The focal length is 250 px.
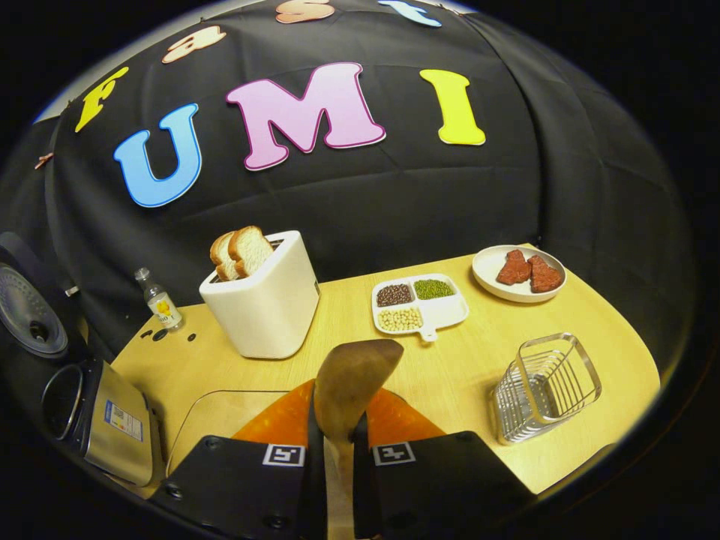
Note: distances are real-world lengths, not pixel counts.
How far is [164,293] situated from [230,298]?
33.4 centimetres

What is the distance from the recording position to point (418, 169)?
22.73 inches

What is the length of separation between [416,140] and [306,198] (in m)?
0.343

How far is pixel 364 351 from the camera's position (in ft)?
0.272

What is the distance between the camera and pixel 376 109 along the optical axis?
1.592ft

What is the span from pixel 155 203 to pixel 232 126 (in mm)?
313

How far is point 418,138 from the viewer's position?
54.0 cm

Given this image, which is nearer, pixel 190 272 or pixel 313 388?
pixel 313 388

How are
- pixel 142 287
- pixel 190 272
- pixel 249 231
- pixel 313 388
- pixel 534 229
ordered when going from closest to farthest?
pixel 313 388 < pixel 249 231 < pixel 142 287 < pixel 190 272 < pixel 534 229

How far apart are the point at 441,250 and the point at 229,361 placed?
0.637 m

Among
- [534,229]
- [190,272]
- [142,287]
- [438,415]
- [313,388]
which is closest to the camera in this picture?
[313,388]

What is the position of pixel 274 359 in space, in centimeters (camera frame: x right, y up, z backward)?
(-13.9, -17.0, -35.8)

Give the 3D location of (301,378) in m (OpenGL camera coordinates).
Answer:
(-0.084, -0.182, -0.315)

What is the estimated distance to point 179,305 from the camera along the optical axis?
0.600 m

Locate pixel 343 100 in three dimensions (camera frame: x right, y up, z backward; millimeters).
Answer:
(-25, 484, -459)

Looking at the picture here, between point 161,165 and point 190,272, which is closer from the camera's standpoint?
point 161,165

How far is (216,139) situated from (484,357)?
2.439 ft

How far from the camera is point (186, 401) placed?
26.8cm

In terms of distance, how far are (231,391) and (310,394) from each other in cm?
29.3

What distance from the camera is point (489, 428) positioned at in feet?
0.596

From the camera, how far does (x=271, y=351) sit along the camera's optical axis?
0.343 m

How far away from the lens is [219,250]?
30.8cm

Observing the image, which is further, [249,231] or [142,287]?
[142,287]
